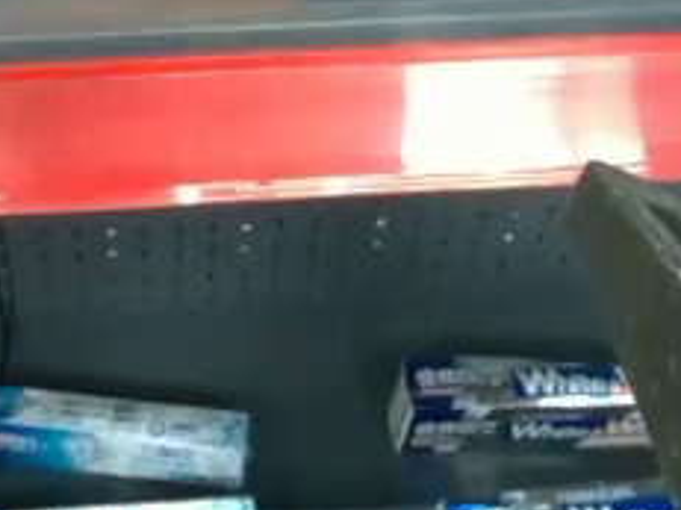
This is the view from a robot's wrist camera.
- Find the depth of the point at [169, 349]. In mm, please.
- I'd say 697 mm.
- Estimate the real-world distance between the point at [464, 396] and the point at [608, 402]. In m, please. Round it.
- Best guess: 0.09 m.
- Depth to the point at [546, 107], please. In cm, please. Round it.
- Looks like 29 cm.
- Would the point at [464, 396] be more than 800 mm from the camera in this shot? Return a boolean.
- False
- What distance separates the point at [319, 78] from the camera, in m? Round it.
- Somewhere near 0.27 m.
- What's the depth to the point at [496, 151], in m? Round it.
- Looks like 0.29 m.
